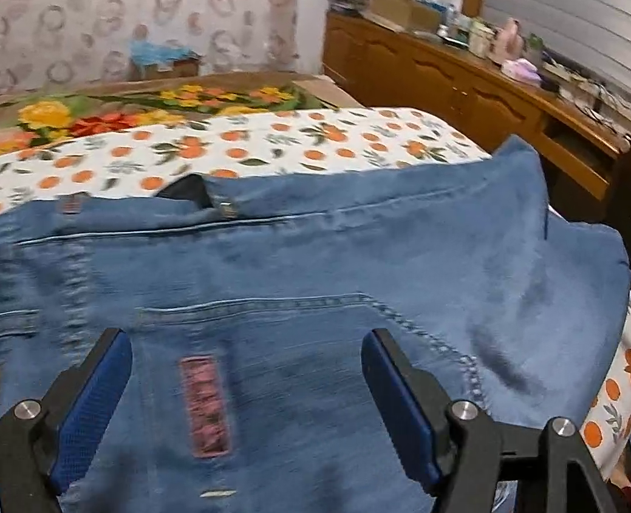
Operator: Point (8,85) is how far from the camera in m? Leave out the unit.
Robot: 1.316
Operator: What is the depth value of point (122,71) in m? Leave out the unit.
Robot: 1.636
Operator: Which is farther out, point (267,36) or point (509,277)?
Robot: point (267,36)
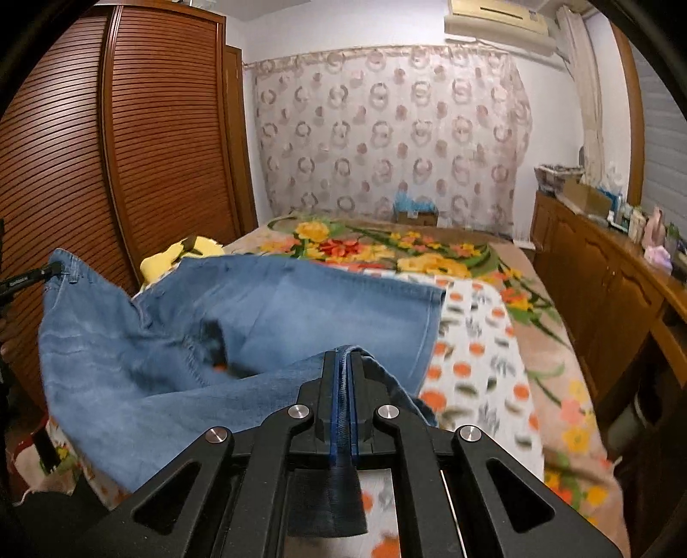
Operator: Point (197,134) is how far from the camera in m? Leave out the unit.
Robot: 1.000
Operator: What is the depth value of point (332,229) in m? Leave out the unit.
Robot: 1.366
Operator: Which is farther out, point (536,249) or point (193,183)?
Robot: point (536,249)
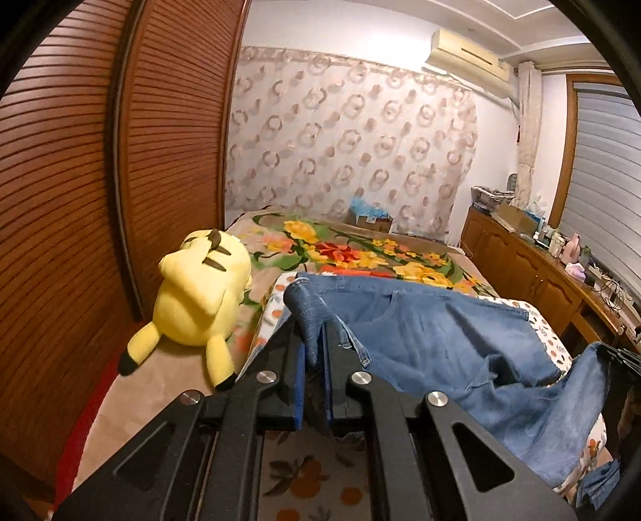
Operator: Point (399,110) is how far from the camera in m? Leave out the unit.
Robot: 1.675
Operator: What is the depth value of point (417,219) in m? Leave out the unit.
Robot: 2.089
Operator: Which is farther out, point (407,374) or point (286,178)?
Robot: point (286,178)
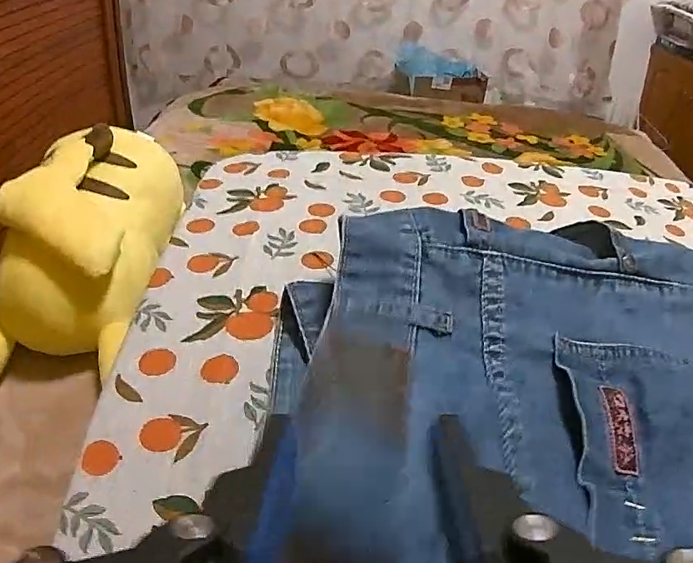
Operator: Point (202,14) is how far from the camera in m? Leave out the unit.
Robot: 1.862
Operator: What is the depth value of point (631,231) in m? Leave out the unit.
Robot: 0.386
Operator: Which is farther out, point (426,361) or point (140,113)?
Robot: point (140,113)
